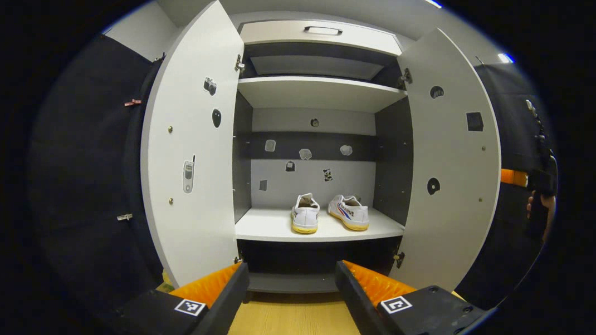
Query: What's the depth of the spot at (x=264, y=237) in this frame?
Result: 376 millimeters
Query: how far away is the spot at (x=322, y=65) from the camera in this shot
Result: 571 millimeters
Query: Guess how far the spot at (x=326, y=257) is from the lens.
Result: 553 millimeters
Query: Find the depth of the spot at (x=201, y=203).
Result: 255 millimeters
Query: Check whether the spot at (x=395, y=196) lies at a greater depth than the spot at (x=293, y=188).
Result: no
Query: From where this photo was taken, how far away is the spot at (x=412, y=97)?
Result: 373 millimeters
